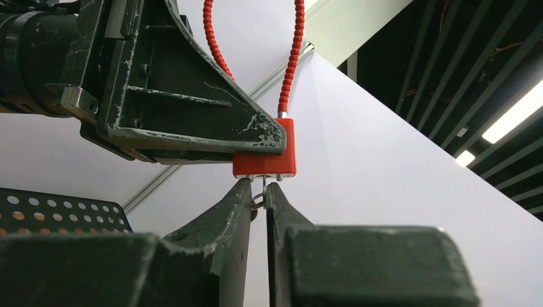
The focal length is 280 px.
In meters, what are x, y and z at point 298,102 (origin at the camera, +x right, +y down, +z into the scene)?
(0.105, -0.175, 0.964)

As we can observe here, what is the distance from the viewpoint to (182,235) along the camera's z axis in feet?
0.24

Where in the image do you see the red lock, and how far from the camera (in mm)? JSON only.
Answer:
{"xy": [263, 157], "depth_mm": 142}

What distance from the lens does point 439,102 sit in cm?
248.5

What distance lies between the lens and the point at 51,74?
13.7cm

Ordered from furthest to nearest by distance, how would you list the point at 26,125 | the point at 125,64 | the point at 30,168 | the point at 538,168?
the point at 538,168, the point at 30,168, the point at 26,125, the point at 125,64

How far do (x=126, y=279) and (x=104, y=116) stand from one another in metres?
0.11

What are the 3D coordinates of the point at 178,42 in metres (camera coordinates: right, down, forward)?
(-0.047, -0.058, 0.144)

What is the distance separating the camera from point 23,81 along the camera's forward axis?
13.8 cm

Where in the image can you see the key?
(263, 184)

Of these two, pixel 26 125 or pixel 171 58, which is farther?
pixel 26 125

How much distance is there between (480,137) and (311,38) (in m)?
1.89

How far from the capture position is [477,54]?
1.89m

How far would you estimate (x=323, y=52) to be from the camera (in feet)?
5.02

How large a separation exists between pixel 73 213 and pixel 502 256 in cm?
109.3

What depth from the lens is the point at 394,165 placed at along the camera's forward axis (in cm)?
80.6

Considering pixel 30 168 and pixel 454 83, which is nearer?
pixel 30 168

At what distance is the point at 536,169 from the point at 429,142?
198.1 centimetres

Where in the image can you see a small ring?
(255,204)

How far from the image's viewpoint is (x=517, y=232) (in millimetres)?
677
